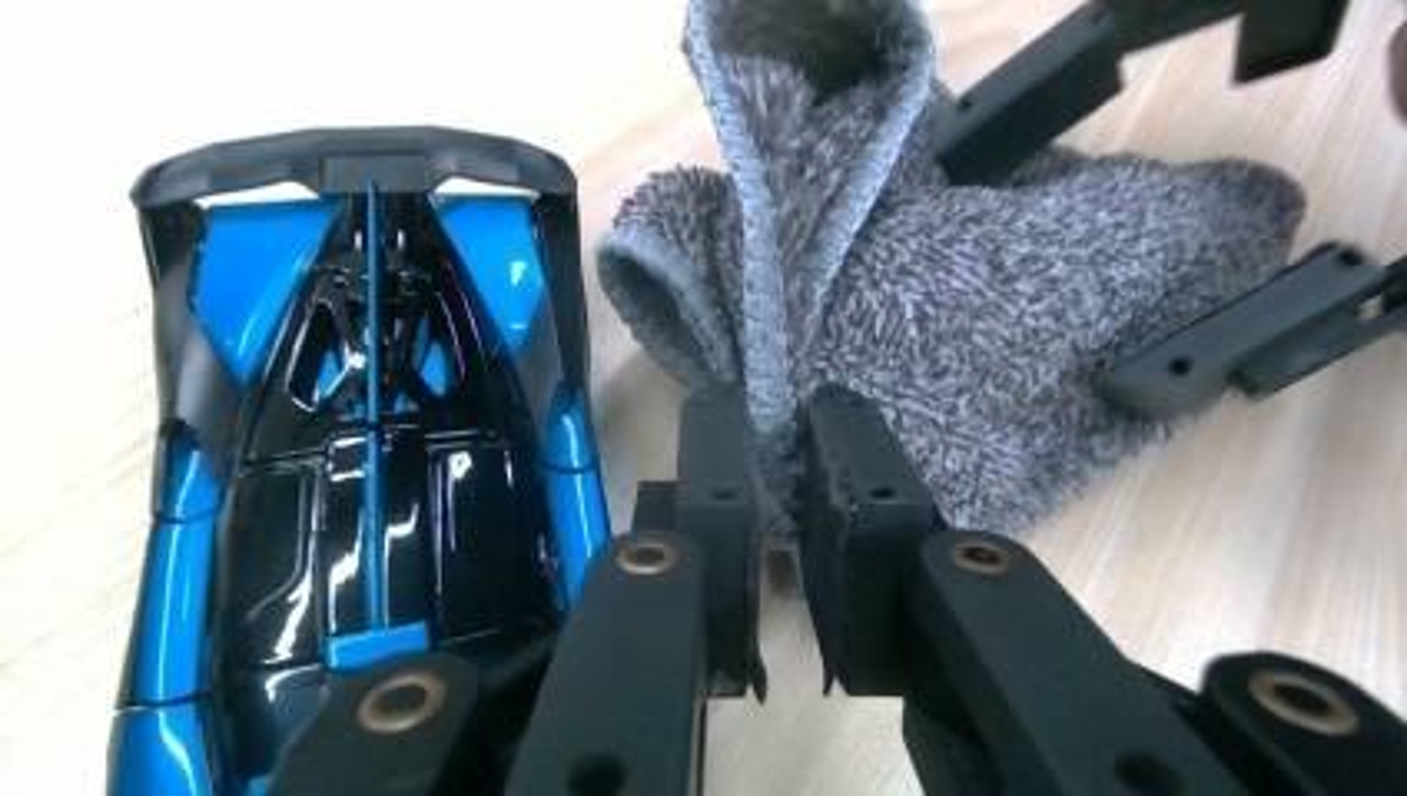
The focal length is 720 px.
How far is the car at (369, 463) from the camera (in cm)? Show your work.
Physical span ≈ 6.2 cm
Opposite edges: (156, 455), (597, 473)
Span in the image = sqrt((597 - 156)^2 + (473 - 455)^2) = 441 px
Distance from the camera = focal length * physical span / span in the image = 720 * 6.2 / 441 = 10.1 cm
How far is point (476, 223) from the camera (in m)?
0.125
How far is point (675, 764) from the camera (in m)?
0.048
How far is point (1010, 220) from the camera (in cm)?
13.0
